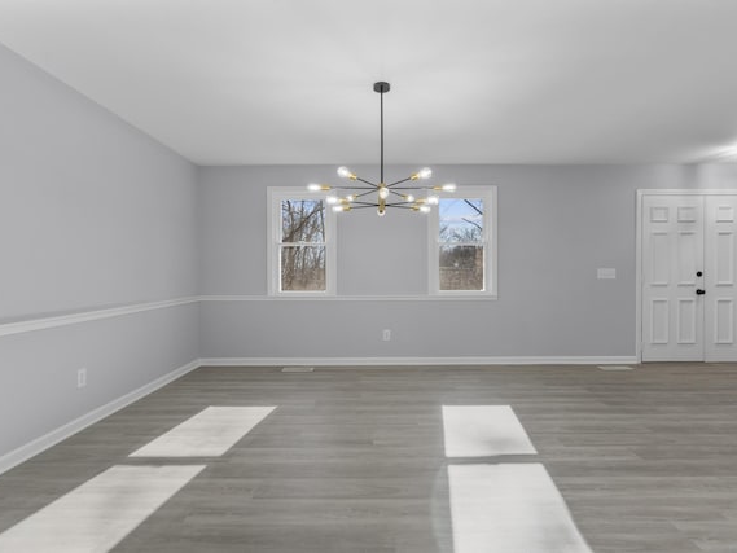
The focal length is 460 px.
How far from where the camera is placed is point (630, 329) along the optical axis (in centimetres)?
577

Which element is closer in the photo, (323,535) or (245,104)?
(323,535)

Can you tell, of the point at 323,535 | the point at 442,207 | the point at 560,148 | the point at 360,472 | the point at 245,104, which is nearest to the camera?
the point at 323,535

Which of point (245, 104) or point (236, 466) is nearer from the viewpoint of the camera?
point (236, 466)

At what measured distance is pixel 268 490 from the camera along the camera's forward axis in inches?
99.5

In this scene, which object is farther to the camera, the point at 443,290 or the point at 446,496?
the point at 443,290

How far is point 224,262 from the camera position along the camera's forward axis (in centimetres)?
587

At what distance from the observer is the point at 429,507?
2.32 metres

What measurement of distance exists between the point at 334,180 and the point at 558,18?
144 inches

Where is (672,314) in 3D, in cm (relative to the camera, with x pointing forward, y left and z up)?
(578, -386, -48)

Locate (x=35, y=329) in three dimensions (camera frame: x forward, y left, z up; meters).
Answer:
(3.00, 2.13, -0.34)

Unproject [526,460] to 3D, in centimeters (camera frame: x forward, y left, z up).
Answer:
(286, -98, -114)

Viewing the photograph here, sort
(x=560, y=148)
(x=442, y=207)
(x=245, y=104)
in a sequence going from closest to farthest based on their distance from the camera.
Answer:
(x=245, y=104)
(x=560, y=148)
(x=442, y=207)

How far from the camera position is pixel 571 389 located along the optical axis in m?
4.58

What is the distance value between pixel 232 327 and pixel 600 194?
4.93 m

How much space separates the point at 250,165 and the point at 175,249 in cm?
143

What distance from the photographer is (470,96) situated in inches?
138

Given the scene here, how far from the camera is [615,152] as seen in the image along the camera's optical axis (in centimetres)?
518

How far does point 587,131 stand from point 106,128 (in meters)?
4.31

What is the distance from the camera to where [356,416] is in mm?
3792

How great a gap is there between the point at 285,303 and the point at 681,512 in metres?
4.52

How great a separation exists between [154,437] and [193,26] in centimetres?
270

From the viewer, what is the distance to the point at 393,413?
3833 millimetres
